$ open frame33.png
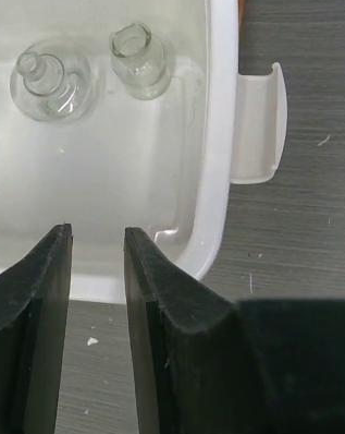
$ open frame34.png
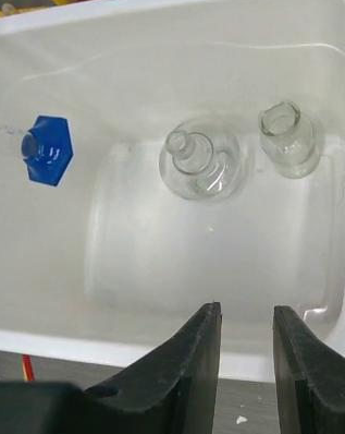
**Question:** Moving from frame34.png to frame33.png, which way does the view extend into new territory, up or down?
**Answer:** down

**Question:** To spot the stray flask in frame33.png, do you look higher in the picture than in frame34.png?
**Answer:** yes

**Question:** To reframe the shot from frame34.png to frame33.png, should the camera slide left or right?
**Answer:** right

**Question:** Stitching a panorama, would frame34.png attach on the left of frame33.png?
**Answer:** yes

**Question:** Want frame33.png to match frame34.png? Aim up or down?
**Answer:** up

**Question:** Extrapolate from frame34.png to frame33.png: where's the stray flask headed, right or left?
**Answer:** left

